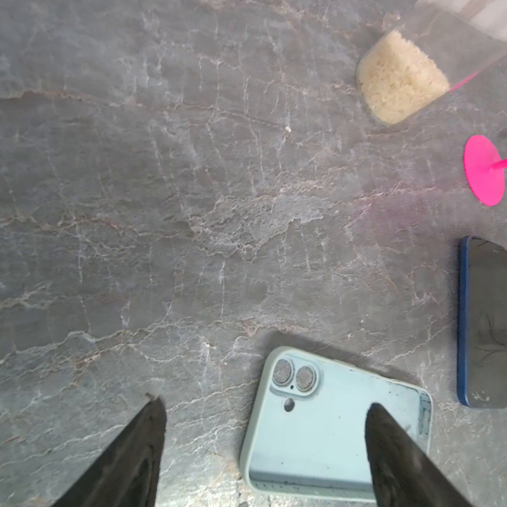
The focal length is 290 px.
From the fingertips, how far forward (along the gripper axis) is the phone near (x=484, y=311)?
15.4 centimetres more.

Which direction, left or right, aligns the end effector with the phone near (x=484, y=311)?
I'd say right.

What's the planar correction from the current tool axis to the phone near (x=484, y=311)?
Aligning the claw with the phone near (x=484, y=311) in the tool frame takes 21.0 centimetres to the right and 8.0 centimetres down.

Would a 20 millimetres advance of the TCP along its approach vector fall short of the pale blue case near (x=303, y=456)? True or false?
True.

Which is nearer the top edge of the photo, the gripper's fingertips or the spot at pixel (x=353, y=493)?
The gripper's fingertips are closer to the top edge than the spot at pixel (x=353, y=493).

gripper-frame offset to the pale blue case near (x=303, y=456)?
Go 2.5 centimetres to the right, 10.1 centimetres down and 4.5 centimetres forward.

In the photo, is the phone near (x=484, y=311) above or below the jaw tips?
The phone near (x=484, y=311) appears above the jaw tips in the photo.

